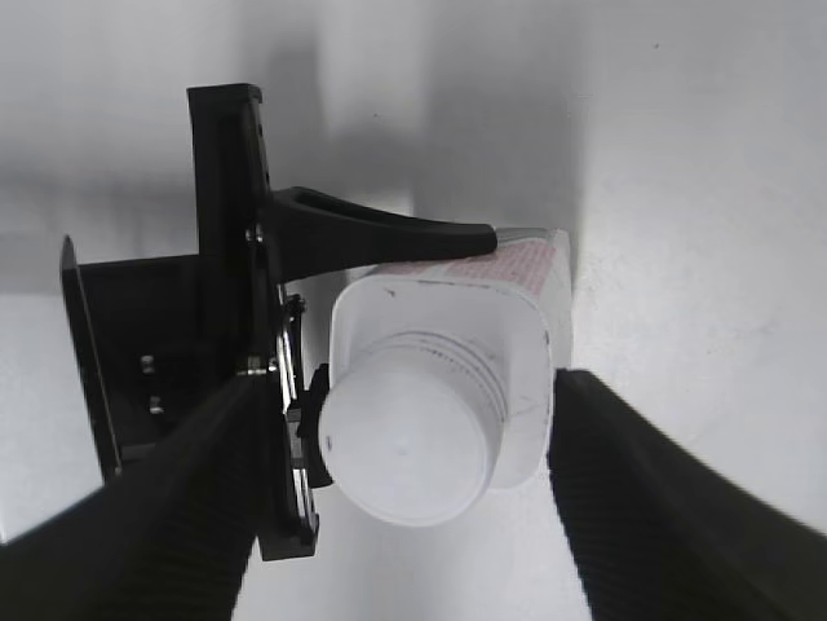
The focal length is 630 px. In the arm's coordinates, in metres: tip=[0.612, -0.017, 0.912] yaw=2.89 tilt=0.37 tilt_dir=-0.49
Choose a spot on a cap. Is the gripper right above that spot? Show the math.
Cap: pixel (407, 441)
Spot straight below the gripper: (424, 398)
Error right in the picture ≈ -0.004 m
Error up in the picture ≈ -0.010 m
Picture right, in the arm's axes = (cos(yaw), sin(yaw)) = (cos(2.89), sin(2.89)) = (-0.969, 0.249)
Picture up, in the arm's axes = (-sin(yaw), cos(yaw)) = (-0.249, -0.969)
Move = error right * picture right + error up * picture up = -0.004 * (-0.969, 0.249) + (-0.010) * (-0.249, -0.969) = (0.006, 0.009) m
Goal = tip + move = (0.612, -0.017) + (0.006, 0.009) = (0.618, -0.008) m
Length of the move = sqrt(0.006^2 + 0.009^2) = 0.011 m
Lined up (within 0.02 m)? 0.011 < 0.02, so yes
